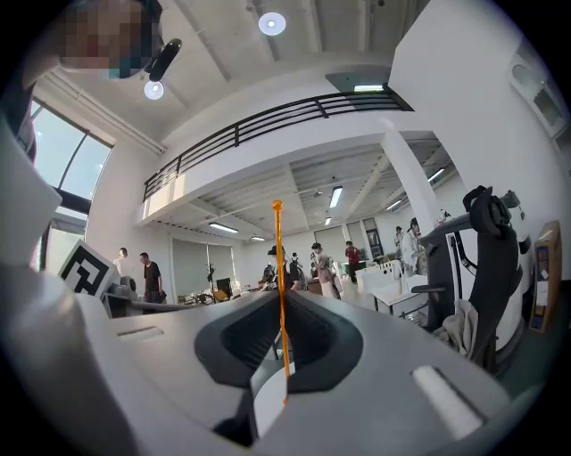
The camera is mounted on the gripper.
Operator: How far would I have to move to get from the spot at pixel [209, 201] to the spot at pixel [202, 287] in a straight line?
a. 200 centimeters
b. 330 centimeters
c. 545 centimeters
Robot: b
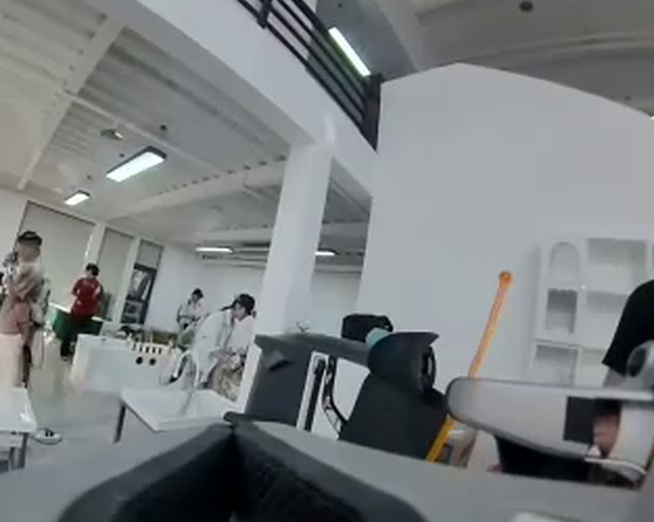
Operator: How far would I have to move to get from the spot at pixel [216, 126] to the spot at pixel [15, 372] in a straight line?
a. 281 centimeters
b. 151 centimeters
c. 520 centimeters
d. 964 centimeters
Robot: a
